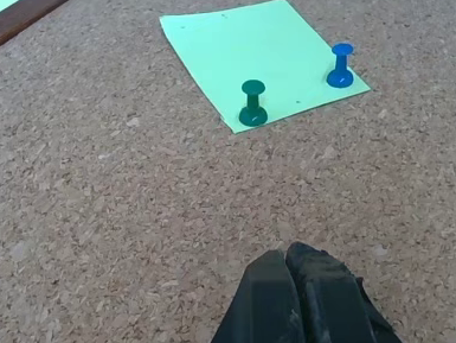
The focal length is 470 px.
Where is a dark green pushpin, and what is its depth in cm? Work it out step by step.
Location: (252, 102)
Endpoints: (252, 80), (252, 126)
Size in pixels = 126 - 80 = 46 px
Actual size ≈ 1.4 cm
Distance = focal length × actual size / size in pixels = 470 × 1.4 / 46 = 14.3 cm
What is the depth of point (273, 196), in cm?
12.4
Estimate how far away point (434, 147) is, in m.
0.133
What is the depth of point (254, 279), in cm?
8.6
